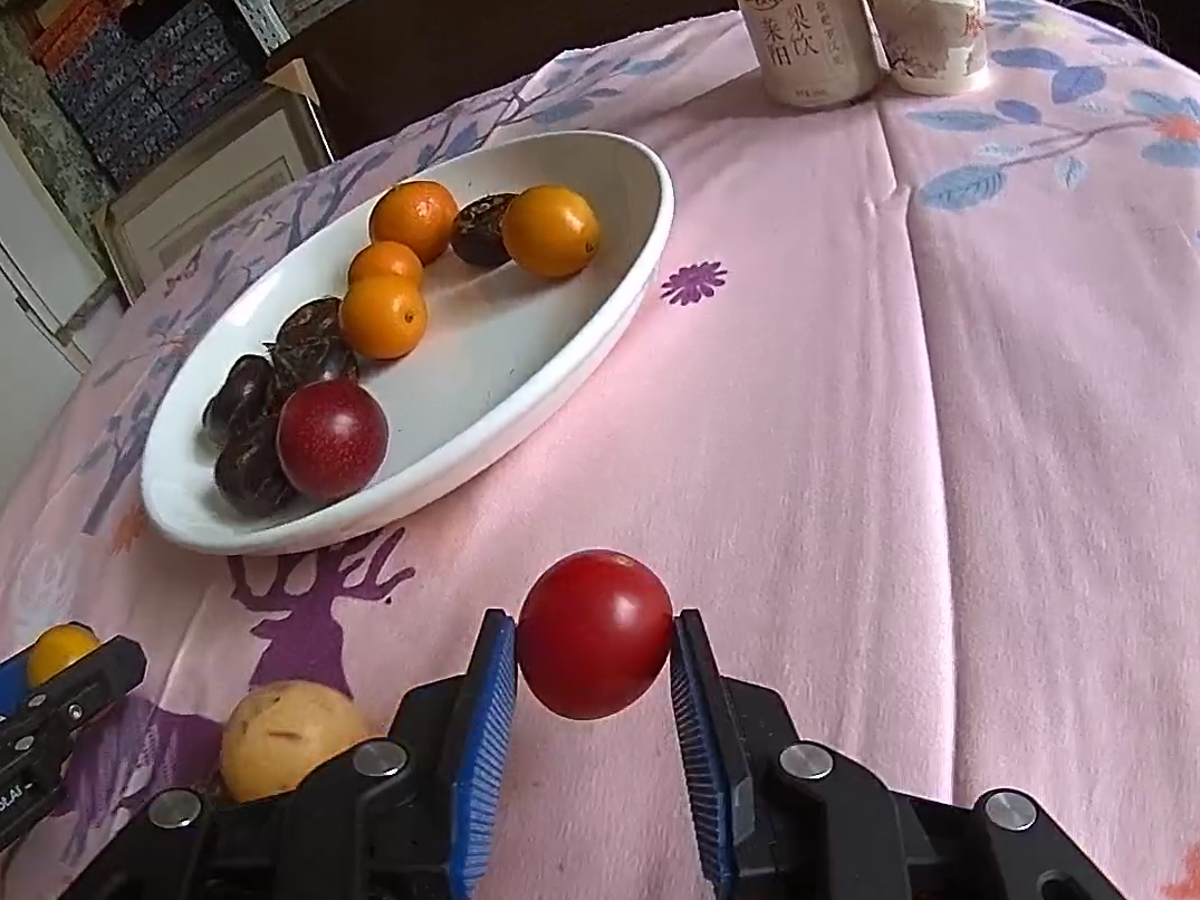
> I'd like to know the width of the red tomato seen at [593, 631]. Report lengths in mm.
27 millimetres
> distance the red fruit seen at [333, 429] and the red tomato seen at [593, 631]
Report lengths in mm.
128 millimetres
